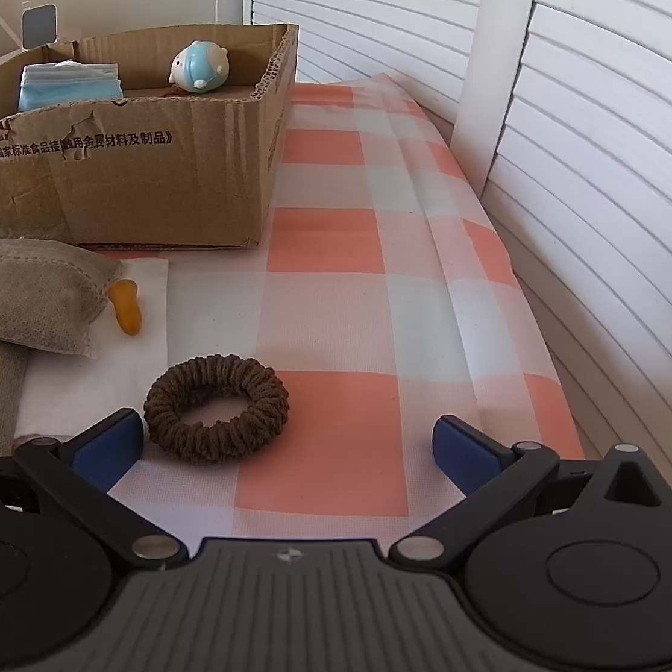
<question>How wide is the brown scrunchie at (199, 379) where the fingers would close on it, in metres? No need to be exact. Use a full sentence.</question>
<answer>The real-world width of the brown scrunchie at (199, 379) is close to 0.05 m.</answer>
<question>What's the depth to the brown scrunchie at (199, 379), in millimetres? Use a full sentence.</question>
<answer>The brown scrunchie at (199, 379) is at a depth of 153 mm.</answer>
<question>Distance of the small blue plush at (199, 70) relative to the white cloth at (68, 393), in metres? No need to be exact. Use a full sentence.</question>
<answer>The vector from the white cloth at (68, 393) to the small blue plush at (199, 70) has a length of 0.29 m.</answer>
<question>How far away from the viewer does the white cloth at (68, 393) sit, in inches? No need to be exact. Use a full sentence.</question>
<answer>Relative to the camera, the white cloth at (68, 393) sits at a depth of 6 in.</answer>
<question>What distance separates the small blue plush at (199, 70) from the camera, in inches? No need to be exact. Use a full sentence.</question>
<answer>The camera is separated from the small blue plush at (199, 70) by 13 in.</answer>
